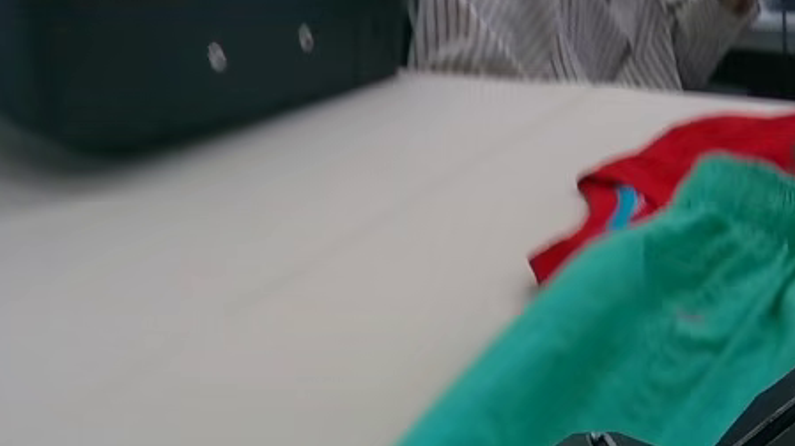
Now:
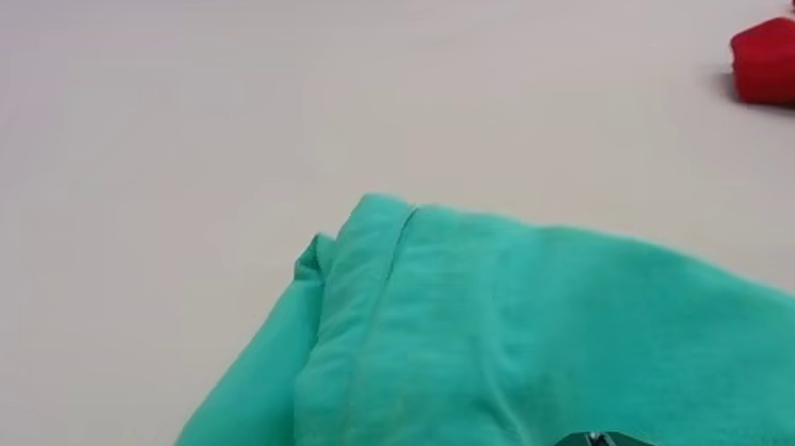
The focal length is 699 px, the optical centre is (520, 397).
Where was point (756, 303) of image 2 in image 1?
out of view
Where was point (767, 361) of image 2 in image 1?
out of view
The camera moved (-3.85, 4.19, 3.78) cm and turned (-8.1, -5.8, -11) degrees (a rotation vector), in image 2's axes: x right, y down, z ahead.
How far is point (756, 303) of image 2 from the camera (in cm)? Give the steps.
Match in image 1: out of view, so can't triangulate
Depth by eye ≈ 12.6 cm
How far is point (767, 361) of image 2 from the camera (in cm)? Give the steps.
Match in image 1: out of view, so can't triangulate
Depth by eye ≈ 11.8 cm
